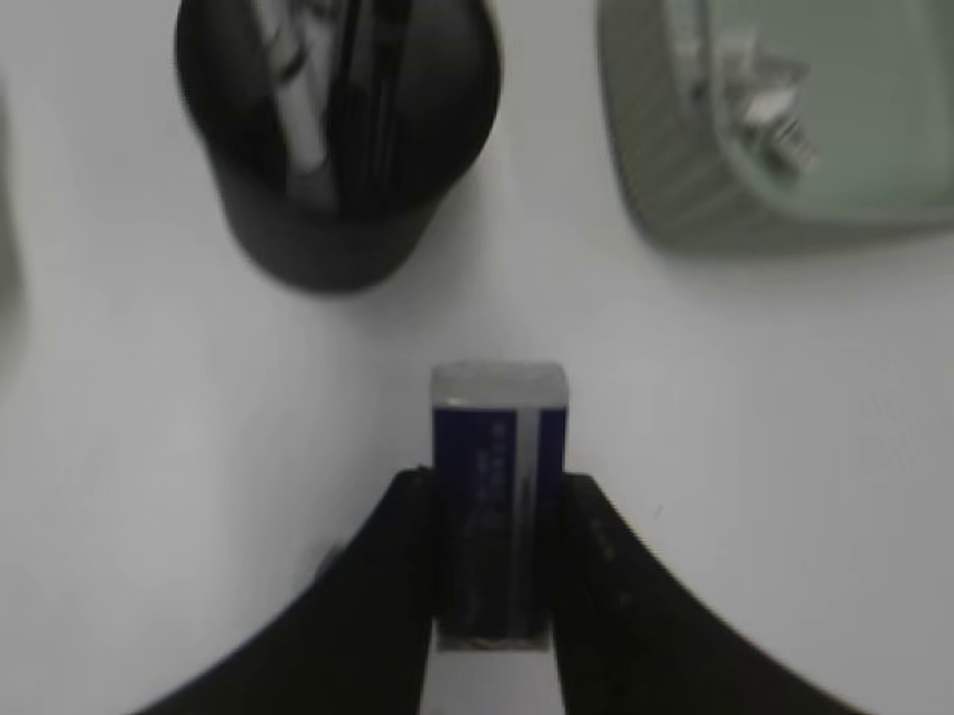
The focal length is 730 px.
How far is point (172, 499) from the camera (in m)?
0.262
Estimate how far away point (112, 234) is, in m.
0.268
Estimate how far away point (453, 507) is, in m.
0.115
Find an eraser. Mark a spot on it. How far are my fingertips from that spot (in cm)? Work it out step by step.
Where the fingertips would meet: pixel (494, 544), depth ≈ 12.0 cm
Eraser: pixel (498, 501), depth ≈ 11.5 cm
Forward = object depth − fingertip depth = 11.5 − 12.0 = -0.5 cm
Right of the fingertips ≈ 0.1 cm
Down from the fingertips ≈ -0.8 cm
Total distance = √(forward² + right² + down²) = √((-0.5)² + 0.1² + (-0.8)²) = 0.9 cm
